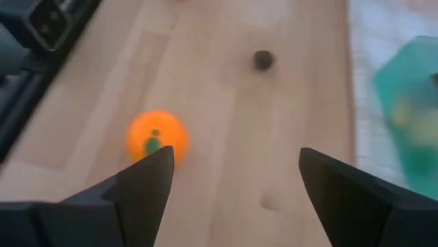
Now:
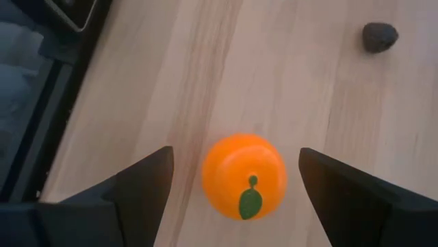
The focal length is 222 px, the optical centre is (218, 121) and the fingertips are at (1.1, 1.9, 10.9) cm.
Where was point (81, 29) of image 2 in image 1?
[52, 50]
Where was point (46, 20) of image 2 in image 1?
[31, 45]
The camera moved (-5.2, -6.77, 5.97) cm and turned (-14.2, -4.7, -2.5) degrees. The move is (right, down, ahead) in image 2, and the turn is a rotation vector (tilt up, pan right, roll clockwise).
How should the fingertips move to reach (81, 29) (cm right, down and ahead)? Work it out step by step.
In image 1: (52, 50)
Lens distortion: small
Corrected for the turn = (52, 50) rotated by (14.2, 4.7, 2.5) degrees = (66, -18)
Parallax in y = -18 − 29 = -47 px
Pixels from centre = -18 − 121 = -139 px
Depth = (focal length × move down − pixels from centre × move ahead) ÷ parallax = (222 × (-6.77) − (-139) × 5.97) ÷ (-47) = (-1502.94 − (-829.83)) ÷ (-47) = -673.11 ÷ (-47) = 14.3 cm
Right of the camera ≈ -9.0 cm
Down from the camera ≈ -6.0 cm
Offset = (right, down, depth) − fingertips = (-9.0, -6.0, 14.3) − (1.1, 1.9, 10.9) = (-10.1, -7.9, 3.4) cm
Is that point where the fingertips would close? no
